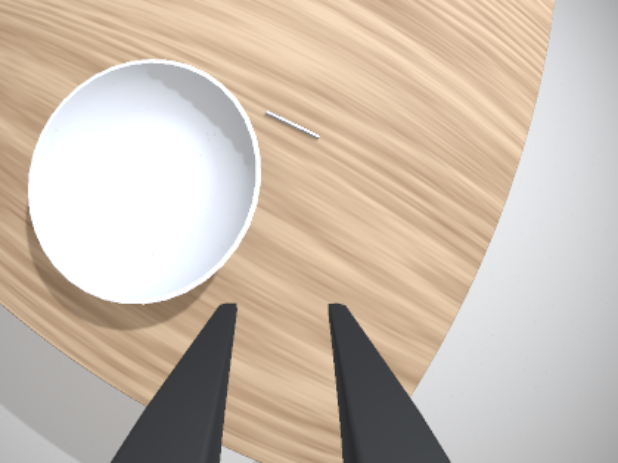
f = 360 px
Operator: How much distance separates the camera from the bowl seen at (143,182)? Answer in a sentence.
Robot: The photo places the bowl seen at (143,182) at a depth of 8.9 in.
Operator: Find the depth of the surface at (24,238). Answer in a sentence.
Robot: From the lens, the surface at (24,238) is about 8.4 in away.
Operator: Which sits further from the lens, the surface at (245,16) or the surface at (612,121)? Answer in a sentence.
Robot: Looking at the surface at (612,121) and the surface at (245,16), the one further back is the surface at (612,121).
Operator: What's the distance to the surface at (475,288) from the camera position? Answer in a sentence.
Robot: The range from the camera to the surface at (475,288) is 50.1 in.
